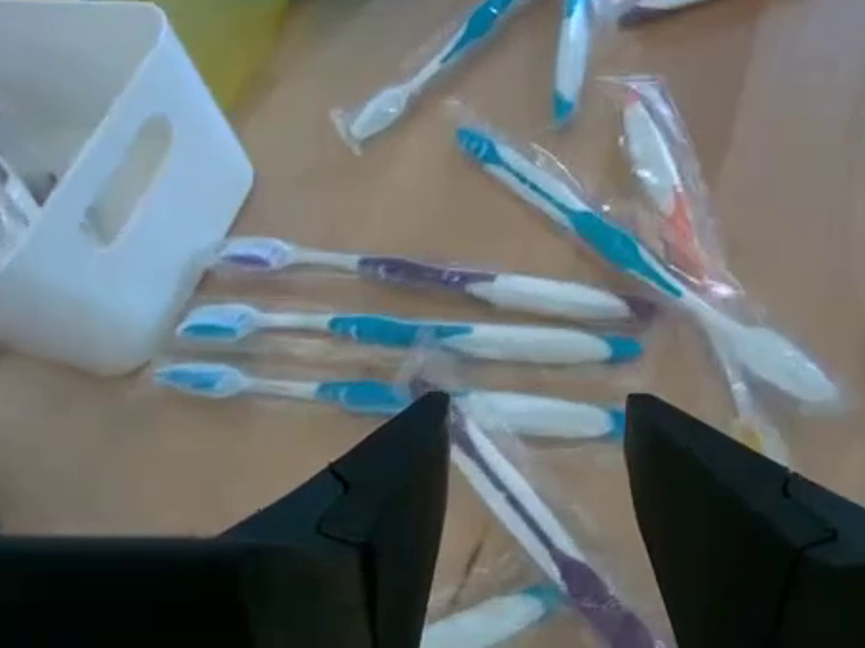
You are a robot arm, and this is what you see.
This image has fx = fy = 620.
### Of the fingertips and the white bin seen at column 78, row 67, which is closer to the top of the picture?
The white bin seen at column 78, row 67

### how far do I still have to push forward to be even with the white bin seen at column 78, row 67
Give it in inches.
8

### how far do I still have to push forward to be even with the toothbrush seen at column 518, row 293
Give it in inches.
5

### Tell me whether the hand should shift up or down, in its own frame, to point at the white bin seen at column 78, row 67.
up

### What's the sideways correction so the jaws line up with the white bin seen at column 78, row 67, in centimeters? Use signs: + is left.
20

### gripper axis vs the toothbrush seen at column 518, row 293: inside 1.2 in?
Yes

